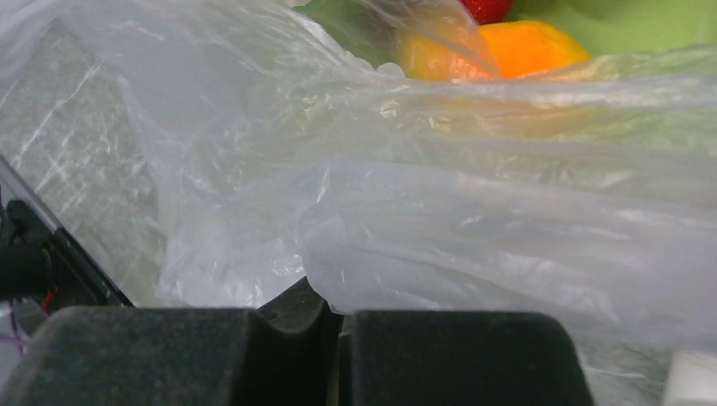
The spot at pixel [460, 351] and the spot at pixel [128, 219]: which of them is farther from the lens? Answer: the spot at pixel [128, 219]
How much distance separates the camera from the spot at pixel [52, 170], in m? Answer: approximately 0.441 meters
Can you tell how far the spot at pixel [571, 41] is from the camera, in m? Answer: approximately 0.205 meters
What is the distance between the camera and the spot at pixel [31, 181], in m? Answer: approximately 0.457 meters
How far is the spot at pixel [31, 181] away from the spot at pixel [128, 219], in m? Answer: approximately 0.182 meters
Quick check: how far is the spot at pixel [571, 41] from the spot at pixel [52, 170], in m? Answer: approximately 0.552 meters
